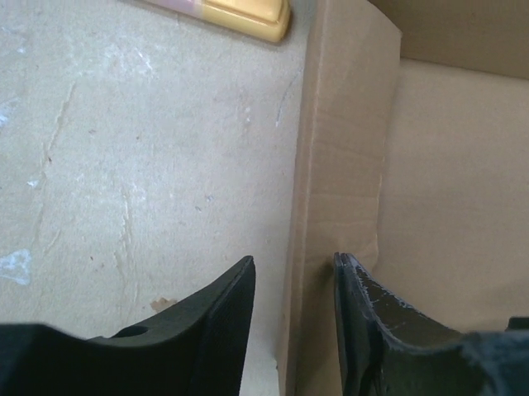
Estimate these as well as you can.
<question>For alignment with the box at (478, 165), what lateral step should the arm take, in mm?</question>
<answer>106 to the right</answer>
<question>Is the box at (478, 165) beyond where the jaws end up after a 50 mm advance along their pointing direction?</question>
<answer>Yep</answer>
